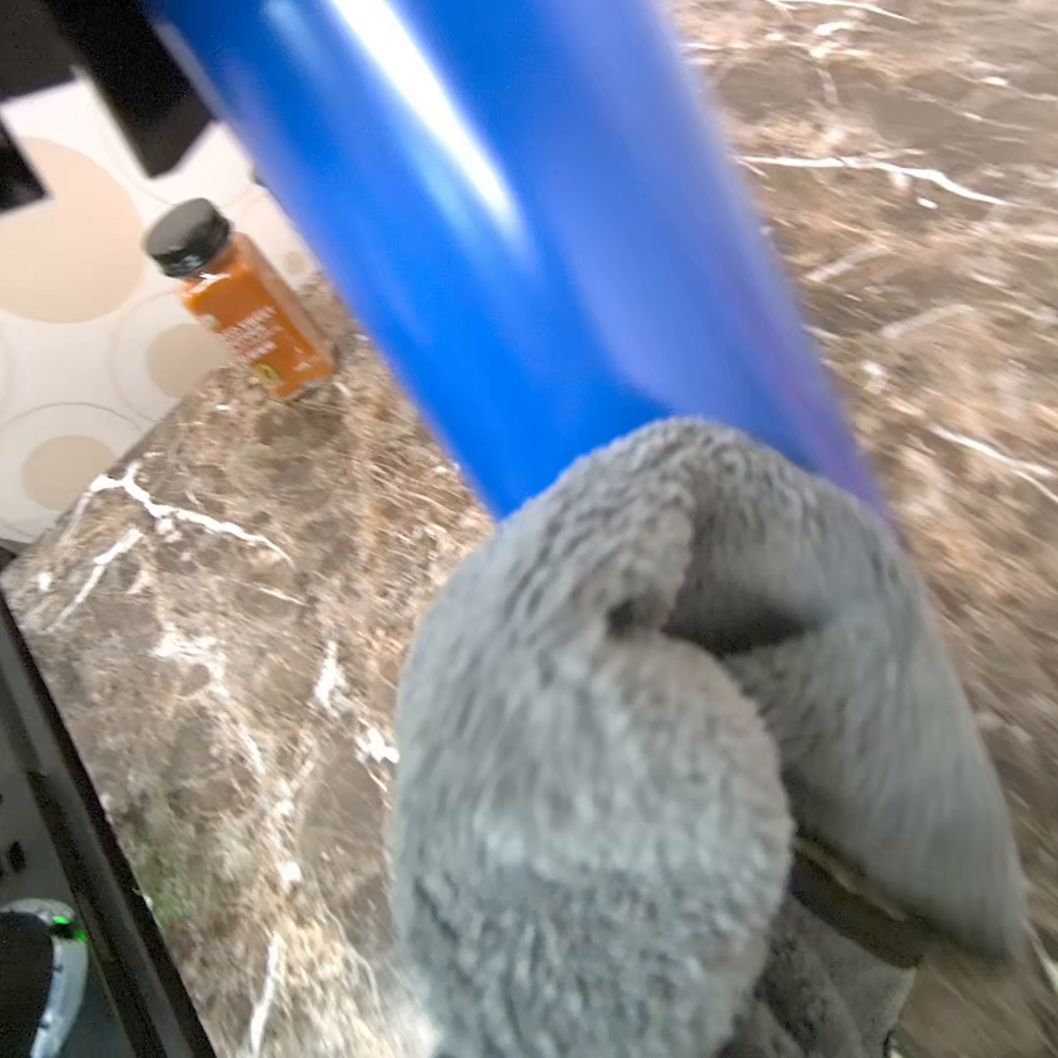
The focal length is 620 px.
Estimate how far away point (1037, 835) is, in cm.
19.4
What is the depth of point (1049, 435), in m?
0.255
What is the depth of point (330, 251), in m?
0.085
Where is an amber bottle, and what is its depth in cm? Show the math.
Position in the image: (239, 298)
Opposite edges: (208, 327), (277, 272)
Size in the image = sqrt((277 - 208)^2 + (327 - 272)^2) = 88 px
Physical size: about 4.7 cm
Depth = focal length * physical size / size in the image = 620 * 4.7 / 88 = 33.1 cm
